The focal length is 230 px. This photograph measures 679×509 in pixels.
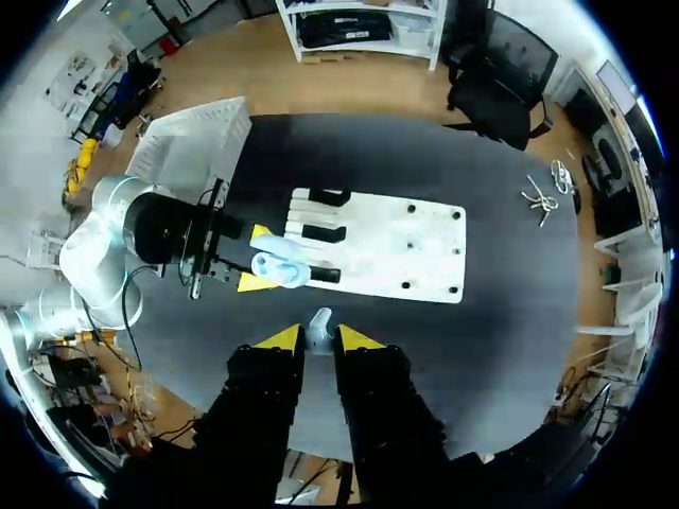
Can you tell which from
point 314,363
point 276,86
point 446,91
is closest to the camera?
point 314,363

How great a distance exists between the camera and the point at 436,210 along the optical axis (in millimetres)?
334

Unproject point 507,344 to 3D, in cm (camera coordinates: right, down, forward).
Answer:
(32.4, 17.5, 27.7)

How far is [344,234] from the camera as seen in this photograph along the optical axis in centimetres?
31.2

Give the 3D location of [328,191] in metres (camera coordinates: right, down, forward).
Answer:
(0.002, -0.094, 0.371)

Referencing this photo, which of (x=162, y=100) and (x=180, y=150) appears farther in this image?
(x=162, y=100)

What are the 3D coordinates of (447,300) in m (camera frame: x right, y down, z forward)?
(0.186, 0.083, 0.307)

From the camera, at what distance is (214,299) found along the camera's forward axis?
371 millimetres

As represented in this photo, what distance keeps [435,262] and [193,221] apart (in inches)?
13.13

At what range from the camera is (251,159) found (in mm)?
415

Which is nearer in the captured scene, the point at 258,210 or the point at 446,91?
the point at 258,210

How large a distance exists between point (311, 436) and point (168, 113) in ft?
9.099

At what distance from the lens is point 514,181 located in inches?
12.85

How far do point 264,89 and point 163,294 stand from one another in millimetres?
1738

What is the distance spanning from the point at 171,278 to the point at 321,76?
172.6cm

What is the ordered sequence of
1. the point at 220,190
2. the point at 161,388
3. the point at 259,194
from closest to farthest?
the point at 220,190 < the point at 259,194 < the point at 161,388

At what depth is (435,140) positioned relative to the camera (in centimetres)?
36.6

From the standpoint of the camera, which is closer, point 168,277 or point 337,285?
point 337,285

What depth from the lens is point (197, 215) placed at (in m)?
0.209

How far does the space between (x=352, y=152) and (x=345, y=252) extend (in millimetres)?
188

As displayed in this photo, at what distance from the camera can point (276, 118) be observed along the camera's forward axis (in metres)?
0.430

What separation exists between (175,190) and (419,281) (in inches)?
21.71

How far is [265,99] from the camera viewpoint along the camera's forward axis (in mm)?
1410
